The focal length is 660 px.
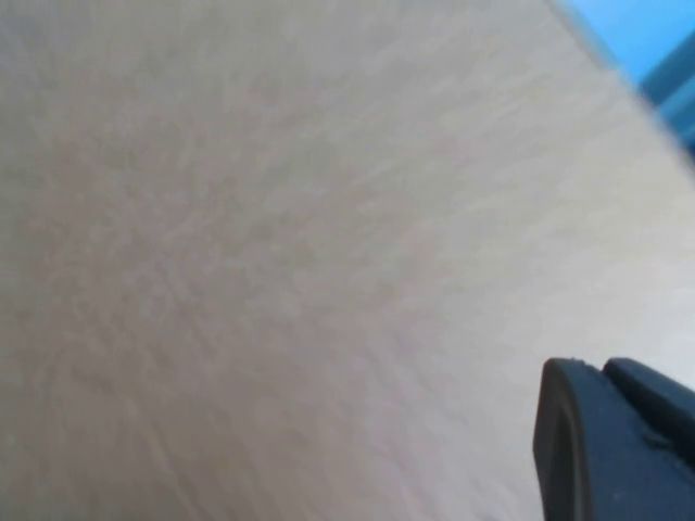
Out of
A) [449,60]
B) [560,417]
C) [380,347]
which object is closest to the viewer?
[560,417]

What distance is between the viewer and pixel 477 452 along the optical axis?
140 mm

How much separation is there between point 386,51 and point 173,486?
0.129 m

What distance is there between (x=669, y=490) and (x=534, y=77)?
0.159 meters

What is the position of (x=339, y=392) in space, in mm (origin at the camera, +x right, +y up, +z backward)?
(0, -25, -132)

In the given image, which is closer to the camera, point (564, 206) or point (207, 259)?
point (207, 259)

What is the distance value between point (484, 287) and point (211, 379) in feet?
0.235

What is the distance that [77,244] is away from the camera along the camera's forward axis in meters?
0.124

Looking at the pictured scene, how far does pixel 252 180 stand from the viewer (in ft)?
0.481

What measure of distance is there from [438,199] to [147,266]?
76 millimetres

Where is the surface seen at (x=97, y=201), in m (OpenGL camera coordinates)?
(-0.048, 0.013, -0.130)

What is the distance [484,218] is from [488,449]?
0.060 meters

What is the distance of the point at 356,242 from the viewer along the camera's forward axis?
0.150 m

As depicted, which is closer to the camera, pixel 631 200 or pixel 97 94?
pixel 97 94

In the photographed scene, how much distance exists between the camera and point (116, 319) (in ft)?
0.396

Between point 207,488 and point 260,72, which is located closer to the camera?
point 207,488

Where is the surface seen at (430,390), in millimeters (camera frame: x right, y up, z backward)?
(19, -26, -141)

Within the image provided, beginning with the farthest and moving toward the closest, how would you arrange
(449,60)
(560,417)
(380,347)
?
1. (449,60)
2. (380,347)
3. (560,417)

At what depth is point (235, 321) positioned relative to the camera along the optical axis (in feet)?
0.425

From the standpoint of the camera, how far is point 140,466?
111 millimetres

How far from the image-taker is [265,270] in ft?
0.451

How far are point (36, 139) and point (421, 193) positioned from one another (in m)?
0.088

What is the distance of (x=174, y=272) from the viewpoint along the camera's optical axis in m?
0.129
